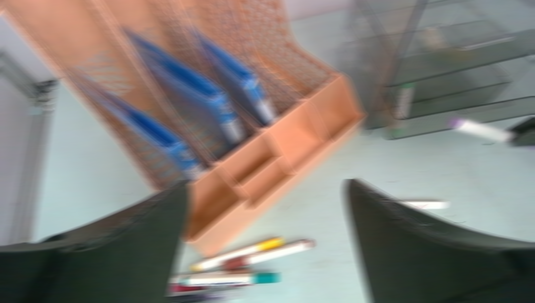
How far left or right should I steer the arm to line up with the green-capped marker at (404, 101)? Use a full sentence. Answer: Laterally, the green-capped marker at (404, 101) lies away from the gripper tips by 21.2 cm to the right.
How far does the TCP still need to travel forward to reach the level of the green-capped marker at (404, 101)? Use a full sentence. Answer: For the fingertips to be even with the green-capped marker at (404, 101), the arm must advance 24.5 cm.
